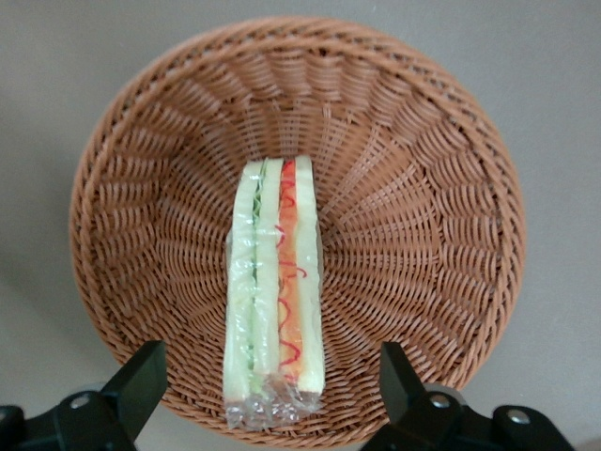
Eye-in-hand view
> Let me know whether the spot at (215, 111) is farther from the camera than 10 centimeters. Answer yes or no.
yes
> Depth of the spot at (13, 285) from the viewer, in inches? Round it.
approx. 13 inches
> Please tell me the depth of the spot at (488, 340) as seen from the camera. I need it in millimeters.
approx. 244 millimeters
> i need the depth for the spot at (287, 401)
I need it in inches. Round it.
approx. 7 inches
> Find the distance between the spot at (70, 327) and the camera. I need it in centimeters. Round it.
approx. 33 centimeters
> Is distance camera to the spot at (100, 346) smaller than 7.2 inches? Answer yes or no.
no
